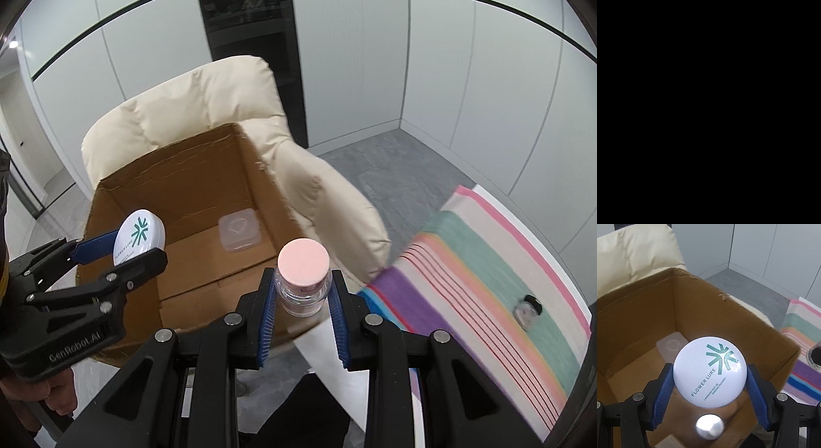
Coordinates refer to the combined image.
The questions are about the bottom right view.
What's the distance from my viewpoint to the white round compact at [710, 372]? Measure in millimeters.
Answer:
107
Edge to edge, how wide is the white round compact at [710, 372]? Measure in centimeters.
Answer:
5.6
